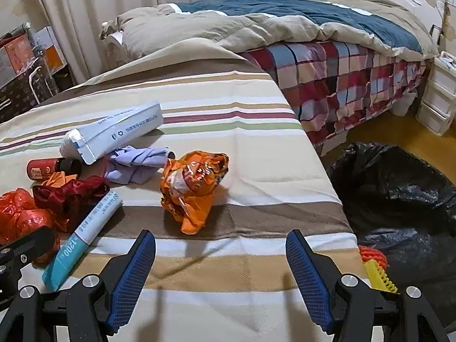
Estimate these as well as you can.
Operator: Does the crumpled orange wrapper measure less than 2 centimetres from side to side? Write 1 for yes and 0 for no.
Robot: 0
Operator: What is the direct line distance between the white packet @ (117, 134) and the bed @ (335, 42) in centimeters? Roughly is fine. Don't use digits.
Robot: sixty-eight centimetres
Operator: How far off is the bed from whoever took this picture in centimeters? Roughly is fine. Don't use digits.
Robot: fifty-eight centimetres
Operator: Need depth of the crumpled orange wrapper from the camera. [centimeters] Roughly is fine. Don't use digits.
Robot: fourteen centimetres
Operator: How far is the white packet from where the picture was taken in centimeters? Roughly is fine. Don't use digits.
Robot: twenty centimetres
Operator: What's the depth of the black bag in this frame in centimeters? Roughly is fine. Don't use digits.
Robot: twenty-seven centimetres
